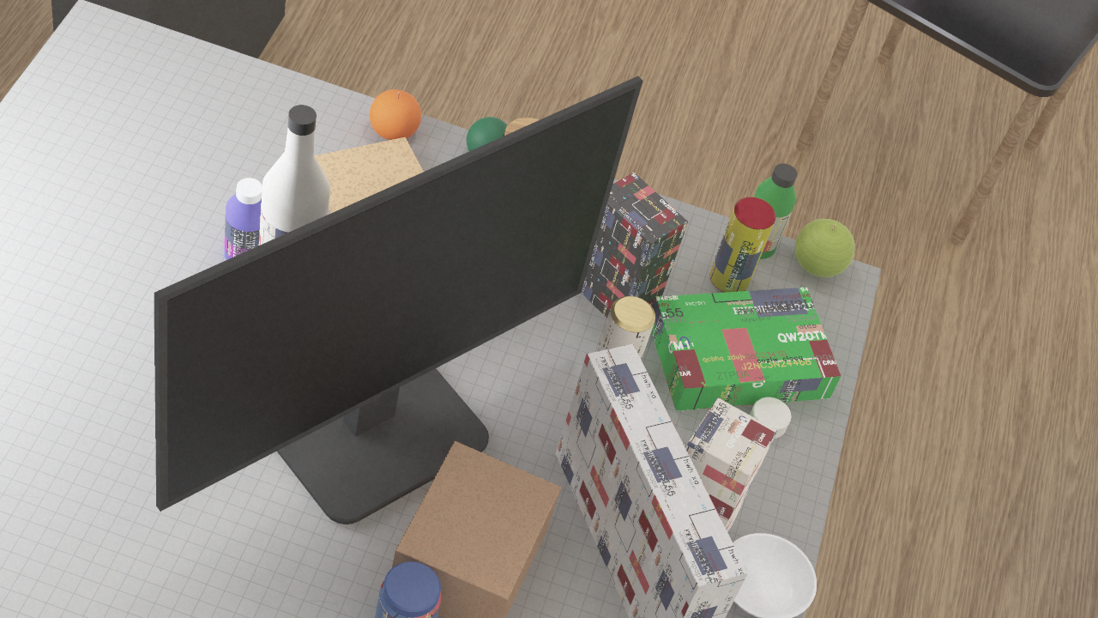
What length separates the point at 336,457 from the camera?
1.926 meters

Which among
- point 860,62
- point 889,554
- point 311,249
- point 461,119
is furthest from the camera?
point 860,62

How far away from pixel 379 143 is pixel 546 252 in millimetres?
408

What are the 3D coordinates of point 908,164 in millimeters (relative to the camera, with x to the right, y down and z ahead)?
(773, -311, 3678)

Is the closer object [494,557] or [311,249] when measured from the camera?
[311,249]

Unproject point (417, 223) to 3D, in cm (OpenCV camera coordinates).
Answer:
(-12.9, -8.4, 168.2)

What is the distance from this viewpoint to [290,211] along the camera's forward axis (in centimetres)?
190.9

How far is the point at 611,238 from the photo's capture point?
2048 mm

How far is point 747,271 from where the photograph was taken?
215.9 centimetres

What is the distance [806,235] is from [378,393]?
63.6 centimetres

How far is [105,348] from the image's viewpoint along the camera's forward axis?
1.977 meters

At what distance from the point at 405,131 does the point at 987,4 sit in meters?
1.549

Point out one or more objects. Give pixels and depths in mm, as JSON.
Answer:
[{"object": "monitor", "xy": [379, 317], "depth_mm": 1766}, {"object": "box", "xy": [633, 245], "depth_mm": 2021}]

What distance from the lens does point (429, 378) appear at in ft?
6.615

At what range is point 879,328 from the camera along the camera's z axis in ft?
11.050

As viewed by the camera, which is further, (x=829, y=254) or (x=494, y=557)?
(x=829, y=254)

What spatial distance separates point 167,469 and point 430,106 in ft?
6.321

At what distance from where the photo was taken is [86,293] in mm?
2021
